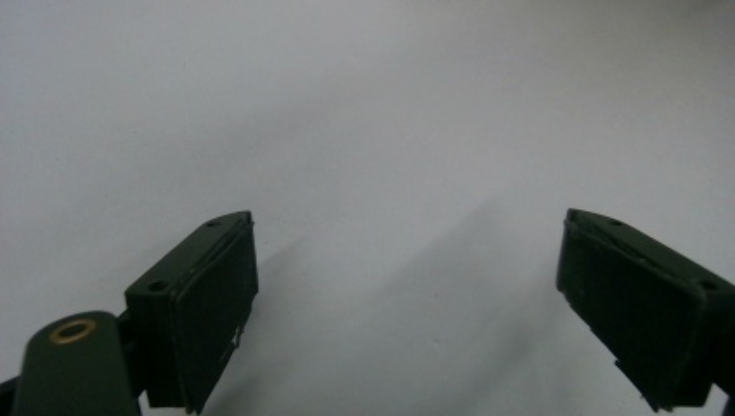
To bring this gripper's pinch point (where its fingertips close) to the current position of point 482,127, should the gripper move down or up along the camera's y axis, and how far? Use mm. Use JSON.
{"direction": "up", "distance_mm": 39}

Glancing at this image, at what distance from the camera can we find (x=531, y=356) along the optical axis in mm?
107

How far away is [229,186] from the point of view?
4.88 inches

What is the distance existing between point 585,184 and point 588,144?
0.020 m

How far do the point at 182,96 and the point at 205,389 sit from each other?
4.36 inches

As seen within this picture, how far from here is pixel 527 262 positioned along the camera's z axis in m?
0.120

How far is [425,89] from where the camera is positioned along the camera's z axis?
0.152 metres

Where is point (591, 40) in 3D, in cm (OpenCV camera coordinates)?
(10.6, -7.9, 17.7)

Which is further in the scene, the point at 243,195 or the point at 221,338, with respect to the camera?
the point at 243,195

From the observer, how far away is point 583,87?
161 millimetres

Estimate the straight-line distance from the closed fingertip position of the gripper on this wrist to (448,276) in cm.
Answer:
2.0

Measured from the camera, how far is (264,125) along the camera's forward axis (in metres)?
0.137

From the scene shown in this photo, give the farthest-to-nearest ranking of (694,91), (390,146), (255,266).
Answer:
(694,91) > (390,146) > (255,266)

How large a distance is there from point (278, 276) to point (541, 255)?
3.30 inches

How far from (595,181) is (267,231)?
4.65 inches

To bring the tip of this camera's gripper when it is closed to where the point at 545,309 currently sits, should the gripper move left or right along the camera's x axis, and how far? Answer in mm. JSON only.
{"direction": "right", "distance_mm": 44}

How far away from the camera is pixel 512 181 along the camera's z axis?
13.5cm

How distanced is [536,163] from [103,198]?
14.8cm

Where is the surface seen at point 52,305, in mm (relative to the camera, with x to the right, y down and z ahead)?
(-86, 27, 102)

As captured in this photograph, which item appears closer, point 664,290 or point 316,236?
point 664,290

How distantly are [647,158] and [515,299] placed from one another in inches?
3.34

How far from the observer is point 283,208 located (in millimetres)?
122

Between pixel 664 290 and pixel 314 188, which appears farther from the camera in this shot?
pixel 314 188

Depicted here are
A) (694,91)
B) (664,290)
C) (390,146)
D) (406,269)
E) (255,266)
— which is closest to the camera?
(664,290)

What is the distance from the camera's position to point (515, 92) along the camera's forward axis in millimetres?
156

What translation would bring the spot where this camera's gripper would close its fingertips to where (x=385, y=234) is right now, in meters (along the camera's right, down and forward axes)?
(-0.004, 0.001, 0.007)

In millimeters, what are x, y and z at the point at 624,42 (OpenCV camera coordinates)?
(122, -79, 178)
